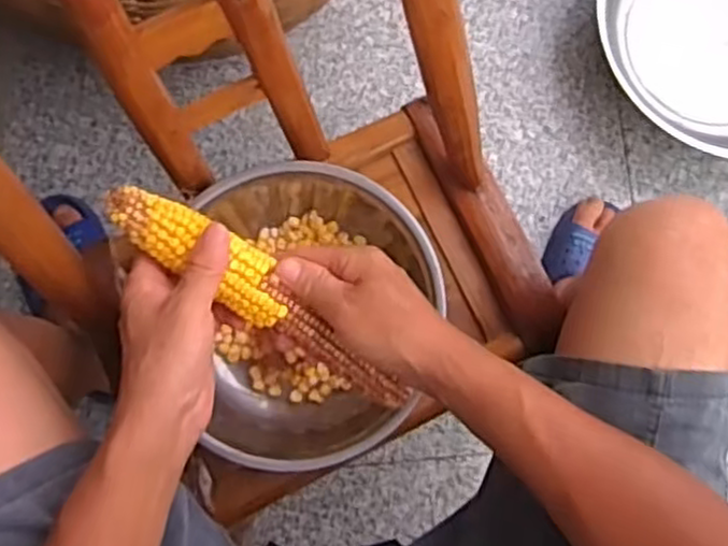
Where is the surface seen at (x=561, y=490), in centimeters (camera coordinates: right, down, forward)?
(11.2, 11.9, 44.1)

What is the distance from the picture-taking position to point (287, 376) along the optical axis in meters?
0.646

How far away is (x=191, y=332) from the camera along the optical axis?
467mm

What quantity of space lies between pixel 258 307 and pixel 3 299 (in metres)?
0.567

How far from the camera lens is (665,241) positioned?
49.2cm

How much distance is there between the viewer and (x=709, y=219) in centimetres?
48.8

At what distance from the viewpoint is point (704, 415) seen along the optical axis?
1.577 feet

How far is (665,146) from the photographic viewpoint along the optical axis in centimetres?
99.1

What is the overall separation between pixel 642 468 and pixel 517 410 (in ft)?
0.240

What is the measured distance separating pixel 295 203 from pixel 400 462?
40.2 cm

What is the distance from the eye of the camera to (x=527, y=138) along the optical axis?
3.243 ft

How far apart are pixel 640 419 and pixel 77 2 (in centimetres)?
40.8

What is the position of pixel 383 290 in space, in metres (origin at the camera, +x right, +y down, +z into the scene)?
(0.013, 0.009, 0.490)

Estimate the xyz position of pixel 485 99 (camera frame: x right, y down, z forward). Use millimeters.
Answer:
(163, -235, 993)

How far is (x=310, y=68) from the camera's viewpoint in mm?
994

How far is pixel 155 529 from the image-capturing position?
1.506ft
